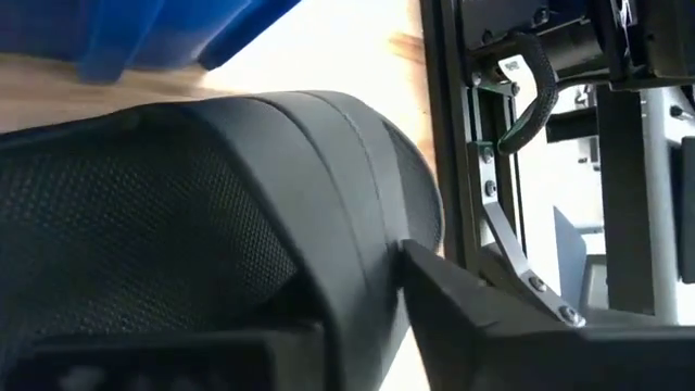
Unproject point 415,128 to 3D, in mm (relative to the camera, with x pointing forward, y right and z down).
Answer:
(194, 38, -35)

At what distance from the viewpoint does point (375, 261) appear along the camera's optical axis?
0.303 feet

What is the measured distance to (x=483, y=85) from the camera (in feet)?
0.688

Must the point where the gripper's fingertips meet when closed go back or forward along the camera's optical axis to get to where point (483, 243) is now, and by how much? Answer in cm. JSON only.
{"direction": "forward", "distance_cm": 8.7}

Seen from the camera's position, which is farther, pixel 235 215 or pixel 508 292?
pixel 508 292

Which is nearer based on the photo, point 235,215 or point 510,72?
point 235,215

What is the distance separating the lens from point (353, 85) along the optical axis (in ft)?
0.548

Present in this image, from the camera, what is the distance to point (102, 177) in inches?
2.92

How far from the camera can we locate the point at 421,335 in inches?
3.44

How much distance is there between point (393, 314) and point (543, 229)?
0.274 meters

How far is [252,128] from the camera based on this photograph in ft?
0.274

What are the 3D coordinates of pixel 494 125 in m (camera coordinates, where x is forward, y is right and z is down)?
(0.233, 0.098, -0.045)

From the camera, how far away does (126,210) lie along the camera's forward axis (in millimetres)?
75

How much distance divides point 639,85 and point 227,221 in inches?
7.60

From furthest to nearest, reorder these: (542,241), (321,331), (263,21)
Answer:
(542,241)
(263,21)
(321,331)

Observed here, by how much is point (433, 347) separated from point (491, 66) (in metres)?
0.174

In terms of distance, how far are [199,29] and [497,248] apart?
6.93 inches

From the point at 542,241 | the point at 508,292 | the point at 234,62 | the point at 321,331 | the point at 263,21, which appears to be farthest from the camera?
the point at 542,241

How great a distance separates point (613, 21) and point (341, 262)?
175mm

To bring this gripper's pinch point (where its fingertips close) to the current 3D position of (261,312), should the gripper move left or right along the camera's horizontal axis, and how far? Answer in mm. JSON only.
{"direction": "left", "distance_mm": 26}

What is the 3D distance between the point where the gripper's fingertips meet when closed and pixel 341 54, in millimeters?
100

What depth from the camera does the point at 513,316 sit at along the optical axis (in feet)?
0.203

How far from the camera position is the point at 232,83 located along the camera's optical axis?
5.05 inches

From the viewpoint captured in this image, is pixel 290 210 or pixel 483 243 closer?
pixel 290 210

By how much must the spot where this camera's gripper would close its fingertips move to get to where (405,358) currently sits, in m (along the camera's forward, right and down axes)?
(0.078, 0.021, 0.070)

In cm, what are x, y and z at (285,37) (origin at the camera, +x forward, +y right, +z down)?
(14.4, -2.5, -6.4)

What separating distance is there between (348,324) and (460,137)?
0.487 feet
